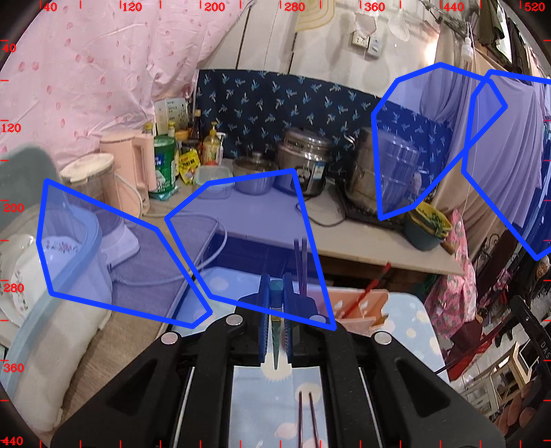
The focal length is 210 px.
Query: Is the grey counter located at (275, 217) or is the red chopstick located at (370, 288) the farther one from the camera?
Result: grey counter
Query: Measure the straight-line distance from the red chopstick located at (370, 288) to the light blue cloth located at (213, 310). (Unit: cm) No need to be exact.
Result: 33
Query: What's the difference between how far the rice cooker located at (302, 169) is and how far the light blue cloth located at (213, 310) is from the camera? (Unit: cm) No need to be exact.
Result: 39
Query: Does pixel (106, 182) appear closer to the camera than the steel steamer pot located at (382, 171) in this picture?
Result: Yes.
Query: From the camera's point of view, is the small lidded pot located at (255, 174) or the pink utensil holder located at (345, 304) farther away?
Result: small lidded pot
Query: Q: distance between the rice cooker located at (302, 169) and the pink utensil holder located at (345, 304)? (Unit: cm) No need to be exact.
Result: 58
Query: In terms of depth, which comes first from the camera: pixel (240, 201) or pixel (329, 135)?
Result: pixel (240, 201)
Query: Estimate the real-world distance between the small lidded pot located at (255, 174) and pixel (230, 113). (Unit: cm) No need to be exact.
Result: 48
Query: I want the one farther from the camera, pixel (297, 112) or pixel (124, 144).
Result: pixel (297, 112)
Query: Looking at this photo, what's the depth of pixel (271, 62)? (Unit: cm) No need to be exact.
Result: 90
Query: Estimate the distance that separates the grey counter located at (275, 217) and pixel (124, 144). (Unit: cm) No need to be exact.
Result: 53
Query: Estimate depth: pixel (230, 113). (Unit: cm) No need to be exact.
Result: 100
